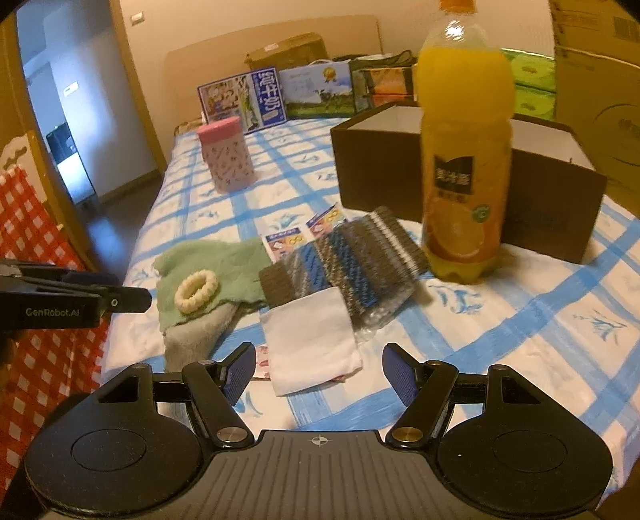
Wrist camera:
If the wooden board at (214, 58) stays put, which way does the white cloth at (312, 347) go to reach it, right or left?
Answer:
Left
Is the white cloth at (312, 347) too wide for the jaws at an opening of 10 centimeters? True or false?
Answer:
False
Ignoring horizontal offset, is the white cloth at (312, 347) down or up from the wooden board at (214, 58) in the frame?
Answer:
Down
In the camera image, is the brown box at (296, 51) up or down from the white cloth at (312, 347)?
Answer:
Up
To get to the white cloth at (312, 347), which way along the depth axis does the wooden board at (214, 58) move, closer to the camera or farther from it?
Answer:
Closer
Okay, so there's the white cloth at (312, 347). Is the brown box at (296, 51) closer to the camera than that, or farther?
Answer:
Farther
